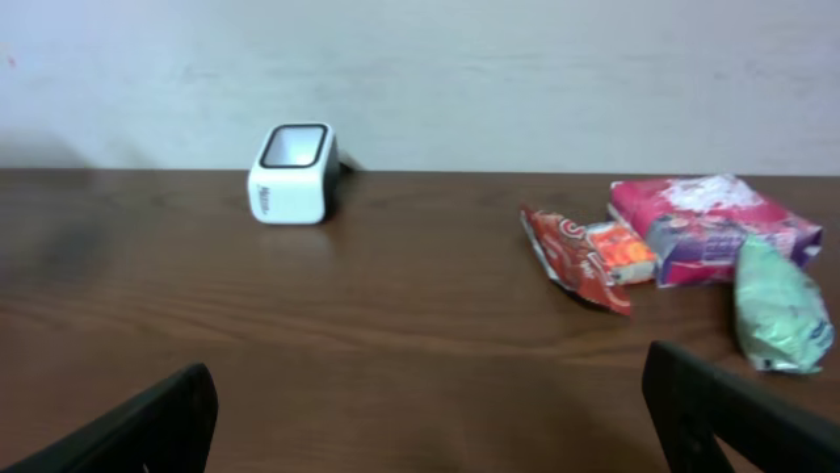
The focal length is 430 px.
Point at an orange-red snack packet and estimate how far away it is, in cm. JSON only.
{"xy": [576, 258], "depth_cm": 36.3}
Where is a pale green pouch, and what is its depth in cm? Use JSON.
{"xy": [780, 305], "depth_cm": 28.3}
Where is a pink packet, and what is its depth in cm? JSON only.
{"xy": [710, 226], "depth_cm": 35.6}
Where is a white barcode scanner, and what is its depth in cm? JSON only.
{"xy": [292, 174], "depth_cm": 46.5}
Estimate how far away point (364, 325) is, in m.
0.354
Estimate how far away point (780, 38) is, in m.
0.475
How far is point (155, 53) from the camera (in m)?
0.569
